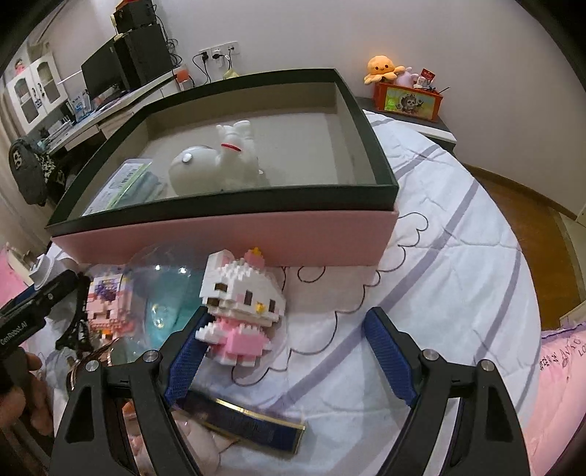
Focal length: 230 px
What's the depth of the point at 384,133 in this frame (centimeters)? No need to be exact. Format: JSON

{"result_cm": 20}

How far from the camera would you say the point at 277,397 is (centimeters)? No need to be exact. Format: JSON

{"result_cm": 9}

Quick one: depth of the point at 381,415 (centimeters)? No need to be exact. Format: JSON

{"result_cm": 8}

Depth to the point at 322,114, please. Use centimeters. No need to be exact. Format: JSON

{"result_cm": 23}

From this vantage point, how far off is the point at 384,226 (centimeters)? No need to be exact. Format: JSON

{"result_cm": 10}

